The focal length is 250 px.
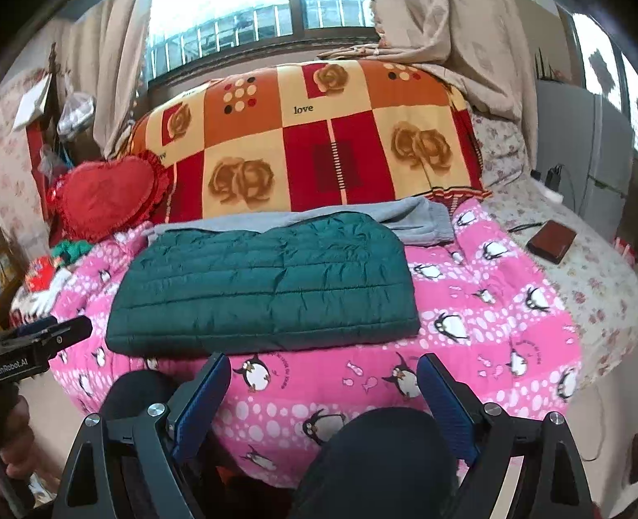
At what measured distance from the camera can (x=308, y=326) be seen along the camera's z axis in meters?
0.268

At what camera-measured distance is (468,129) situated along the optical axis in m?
0.583

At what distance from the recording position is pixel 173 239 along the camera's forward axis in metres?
0.443

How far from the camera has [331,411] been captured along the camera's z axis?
0.842 ft

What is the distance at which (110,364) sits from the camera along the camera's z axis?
0.301 metres

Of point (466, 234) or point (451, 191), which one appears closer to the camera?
point (466, 234)

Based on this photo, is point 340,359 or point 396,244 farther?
point 396,244

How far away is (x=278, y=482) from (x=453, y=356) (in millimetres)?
320

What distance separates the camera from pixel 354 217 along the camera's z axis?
454mm

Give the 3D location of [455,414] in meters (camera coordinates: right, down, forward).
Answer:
(0.049, 0.054, 0.068)

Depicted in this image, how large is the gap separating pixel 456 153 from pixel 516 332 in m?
0.517

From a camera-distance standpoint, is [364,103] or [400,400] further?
[364,103]

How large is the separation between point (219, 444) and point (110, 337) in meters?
0.231

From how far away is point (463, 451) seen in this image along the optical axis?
5.7 centimetres

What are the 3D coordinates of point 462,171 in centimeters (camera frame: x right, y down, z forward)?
(38.4, -24.9, 58.1)

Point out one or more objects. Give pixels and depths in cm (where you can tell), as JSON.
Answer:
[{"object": "floral sheet", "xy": [597, 291]}, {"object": "brown wallet", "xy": [552, 240]}, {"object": "grey garment", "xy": [416, 221], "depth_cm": 57.5}, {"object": "jacket", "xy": [268, 283], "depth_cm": 29.1}]

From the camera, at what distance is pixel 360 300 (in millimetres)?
277
